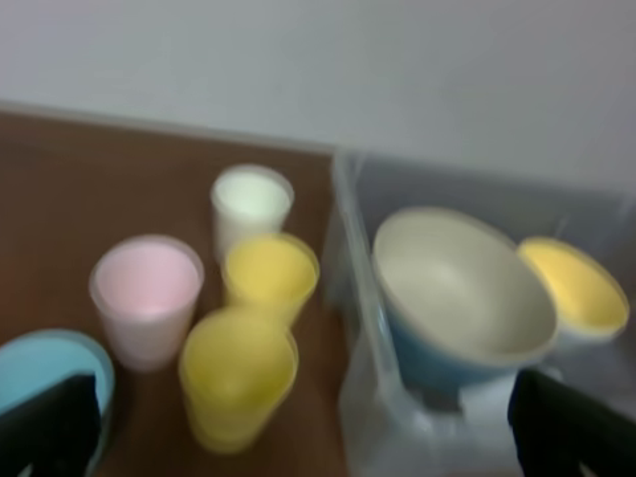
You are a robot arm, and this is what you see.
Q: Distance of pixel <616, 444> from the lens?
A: 6.6 centimeters
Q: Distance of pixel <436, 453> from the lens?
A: 26.6 centimeters
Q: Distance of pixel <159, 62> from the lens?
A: 55.2 centimeters
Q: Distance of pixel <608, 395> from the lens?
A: 44.5 centimeters
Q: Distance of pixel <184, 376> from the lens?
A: 26.6 centimeters
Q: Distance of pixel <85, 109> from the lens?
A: 58.1 centimeters
